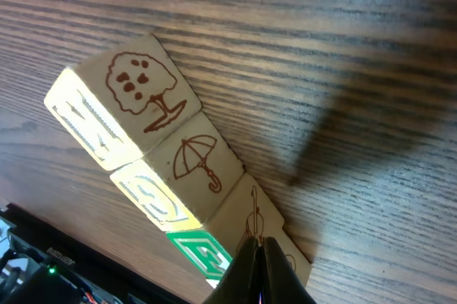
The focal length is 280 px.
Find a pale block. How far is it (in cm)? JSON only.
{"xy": [121, 100], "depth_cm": 7.7}
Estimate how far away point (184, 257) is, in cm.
20.4
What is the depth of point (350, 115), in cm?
7.6
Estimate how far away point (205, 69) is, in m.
0.089
